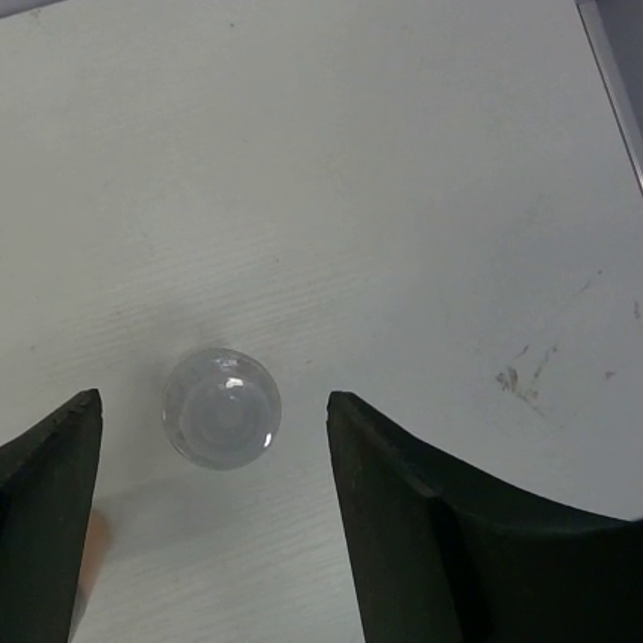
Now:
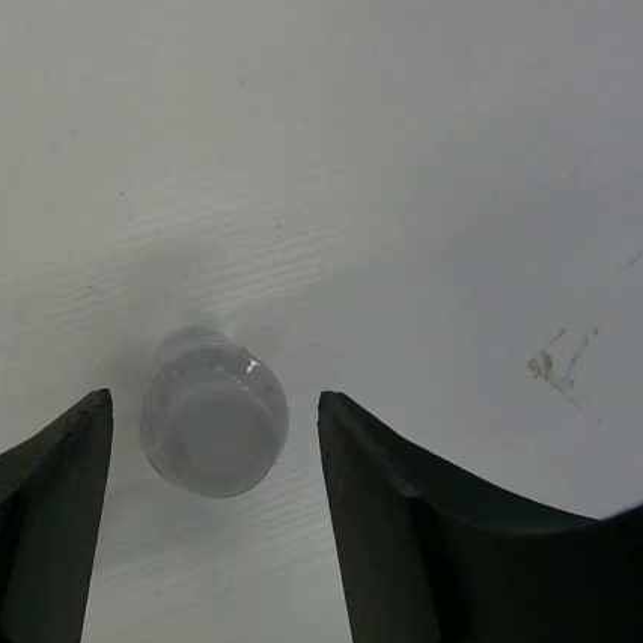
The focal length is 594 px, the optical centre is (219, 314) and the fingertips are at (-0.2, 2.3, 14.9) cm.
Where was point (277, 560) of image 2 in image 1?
[280, 552]
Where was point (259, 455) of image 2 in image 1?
[257, 433]
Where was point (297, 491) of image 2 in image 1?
[298, 488]
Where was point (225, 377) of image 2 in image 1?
[231, 376]
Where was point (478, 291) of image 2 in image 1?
[450, 314]
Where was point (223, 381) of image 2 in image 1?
[229, 375]
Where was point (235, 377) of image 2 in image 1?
[240, 376]
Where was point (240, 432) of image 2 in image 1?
[243, 415]
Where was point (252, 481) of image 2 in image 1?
[253, 453]
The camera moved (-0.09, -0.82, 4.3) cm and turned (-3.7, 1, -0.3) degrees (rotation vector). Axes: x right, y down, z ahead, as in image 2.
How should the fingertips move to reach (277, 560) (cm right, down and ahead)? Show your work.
Match in image 1: (280, 552)
Lens distortion: small
Without the rotation = (280, 552) rotated by (3.7, -1, 0.3) degrees = (267, 508)
Disparity in y = 508 - 560 = -52 px
Pixels from centre = 508 - 314 = 194 px
Depth = (focal length * move down - pixels from centre * move ahead) / disparity = (594 * (-0.82) - 194 * 4.3) / (-52) = (-487.08 - 834.2) / (-52) = -1321.28 / (-52) = 25.4 cm
Right of the camera = (x - centre x) * depth / focal length = (277 - 219) * 25.4 / 594 = 2.5 cm
Down from the camera = (y - centre y) * depth / focal length = (560 - 314) * 25.4 / 594 = 10.5 cm
From the fingertips = (right, down, depth) - fingertips = (2.5, 10.5, 25.4) - (-0.2, 2.3, 14.9) = (2.7, 8.2, 10.5) cm
Would closing now pinch that exact spot? no
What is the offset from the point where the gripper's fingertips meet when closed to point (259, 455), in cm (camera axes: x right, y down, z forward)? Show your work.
Match in image 1: (257, 433)
Lens distortion: small
Without the rotation = (257, 433) rotated by (3.7, -1, 0.3) degrees = (246, 394)
Disparity in y = 394 - 455 = -61 px
Pixels from centre = 394 - 314 = 80 px
Depth = (focal length * move down - pixels from centre * move ahead) / disparity = (594 * (-0.82) - 80 * 4.3) / (-61) = (-487.08 - 344) / (-61) = -831.08 / (-61) = 13.6 cm
Right of the camera = (x - centre x) * depth / focal length = (259 - 219) * 13.6 / 594 = 0.9 cm
Down from the camera = (y - centre y) * depth / focal length = (455 - 314) * 13.6 / 594 = 3.2 cm
From the fingertips = (right, down, depth) - fingertips = (0.9, 3.2, 13.6) - (-0.2, 2.3, 14.9) = (1.1, 0.9, -1.3) cm
Would closing now pinch that exact spot? yes
